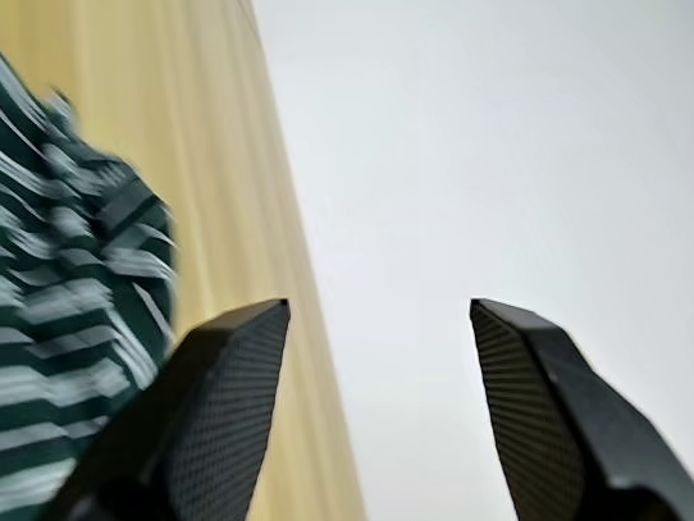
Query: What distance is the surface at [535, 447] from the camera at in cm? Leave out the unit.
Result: 6.3
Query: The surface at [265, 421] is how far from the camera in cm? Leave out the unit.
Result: 8.6
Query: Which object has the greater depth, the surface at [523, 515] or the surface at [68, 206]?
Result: surface at [68, 206]
